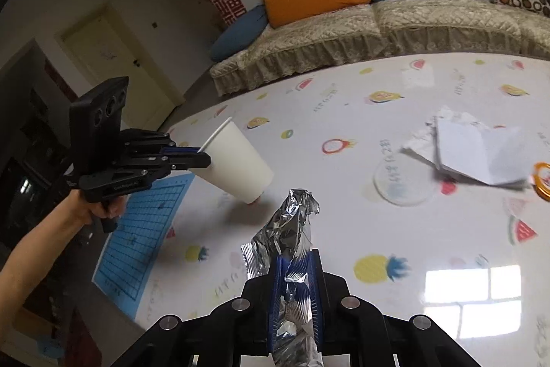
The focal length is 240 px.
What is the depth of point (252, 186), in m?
0.273
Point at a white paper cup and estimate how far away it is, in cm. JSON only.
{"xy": [237, 170], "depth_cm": 25.9}
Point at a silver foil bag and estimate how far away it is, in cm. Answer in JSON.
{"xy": [284, 237], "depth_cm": 14.1}
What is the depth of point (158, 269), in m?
0.386
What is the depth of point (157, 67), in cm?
233.6
